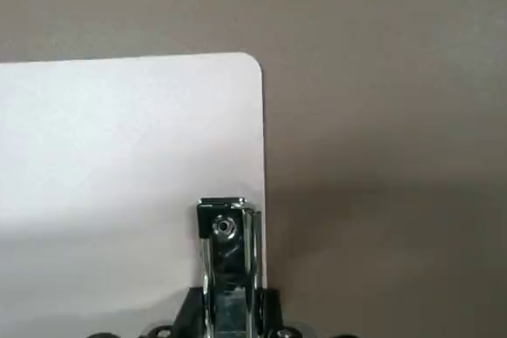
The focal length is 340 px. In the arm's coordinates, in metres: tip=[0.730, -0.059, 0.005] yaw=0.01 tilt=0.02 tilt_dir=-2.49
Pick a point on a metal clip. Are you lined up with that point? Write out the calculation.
Metal clip: pixel (227, 280)
Spot straight below the gripper: (235, 306)
Offset right in the image ≈ -0.002 m
Offset up in the image ≈ 0.018 m
Image right, in the arm's axes = (cos(yaw), sin(yaw)) = (cos(0.01), sin(0.01)) = (1.000, 0.010)
Image up, in the arm's axes = (-sin(yaw), cos(yaw)) = (-0.010, 1.000)
Move = offset right · image right + offset up · image up = -0.002 · (1.000, 0.010) + 0.018 · (-0.010, 1.000) = (-0.002, 0.018) m
Goal = tip + move = (0.730, -0.059) + (-0.002, 0.018) = (0.728, -0.041) m
Distance to move = √((-0.002)² + 0.018²) = 0.018 m
Lined up (within 0.02 m)? 0.018 < 0.02, so yes
